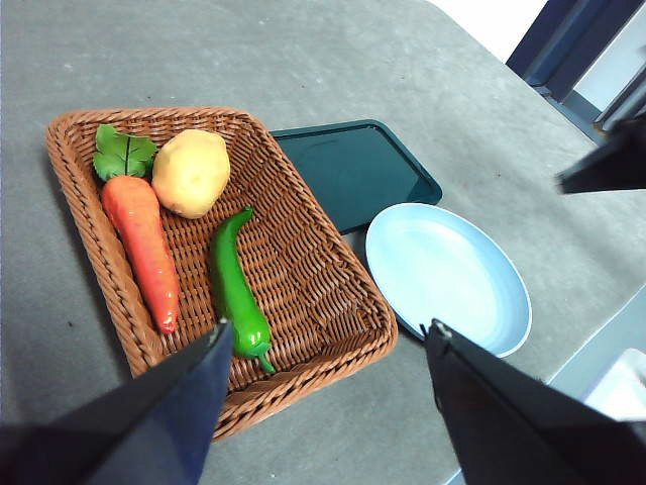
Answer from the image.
Still short of the pale blue plate seen at (436, 267) after the jaws advance 23 in straight ahead?
A) No
B) Yes
=> A
The pepper seen at (236, 305) sits on which side of the fingers, left or right?
A) left
B) right
=> A
Along the direction of approach, how far does the basket seen at (330, 318) lie ahead of the tips?
A) 6 in
B) 9 in
C) 4 in
D) 14 in
=> B
If the hand keeps moving straight where it points, how far until the fingertips are level with the orange carrot seen at (128, 199)?
A) 3 in
B) 9 in
C) 5 in
D) 1 in
=> B
Determine the left-right offset of the orange carrot seen at (128, 199) from the fingertips.
A) 6 in to the left
B) 6 in to the right
=> A
Checking alignment with the pale blue plate seen at (436, 267): does the arm go left or right?
A) left
B) right
=> B
